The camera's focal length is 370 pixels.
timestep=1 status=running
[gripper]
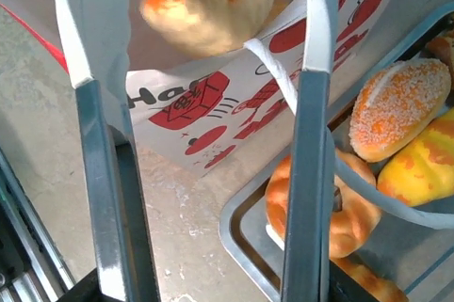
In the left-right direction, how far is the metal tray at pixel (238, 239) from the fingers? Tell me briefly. Estimate: 0.024 m to the right.
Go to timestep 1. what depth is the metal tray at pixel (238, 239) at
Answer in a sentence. The camera is 0.372 m from the metal tray at pixel (238, 239).
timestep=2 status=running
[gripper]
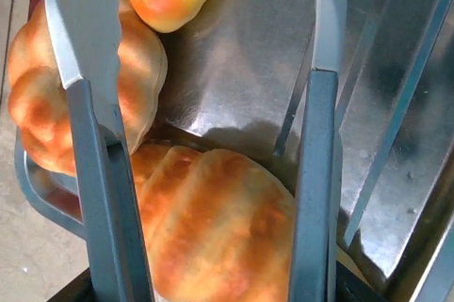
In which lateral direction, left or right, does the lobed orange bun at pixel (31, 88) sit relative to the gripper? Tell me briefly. From what I can see, left.
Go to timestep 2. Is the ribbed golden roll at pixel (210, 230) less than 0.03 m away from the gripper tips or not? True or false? false
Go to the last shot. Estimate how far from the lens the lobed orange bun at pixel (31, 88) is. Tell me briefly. Around 0.205 m.
